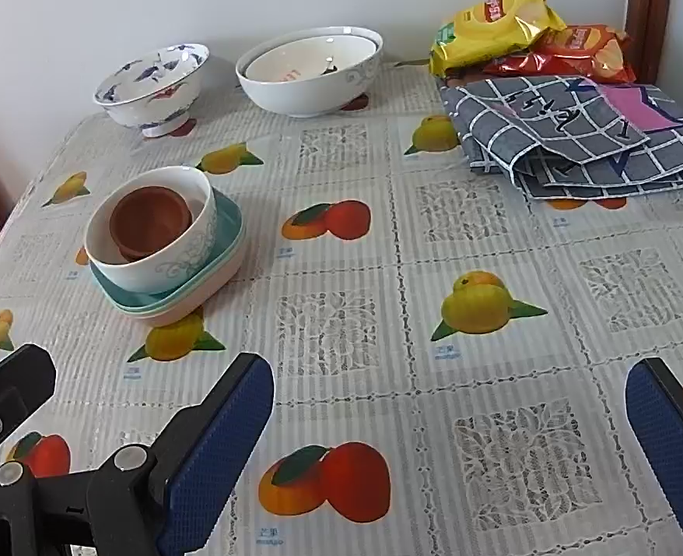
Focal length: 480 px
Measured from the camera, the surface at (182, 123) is 64 centimeters away.
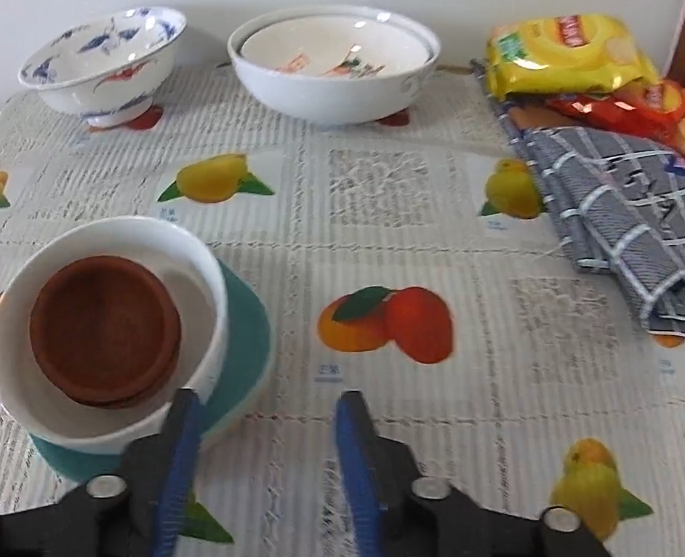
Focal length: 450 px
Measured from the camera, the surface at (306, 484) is 21 centimeters away.
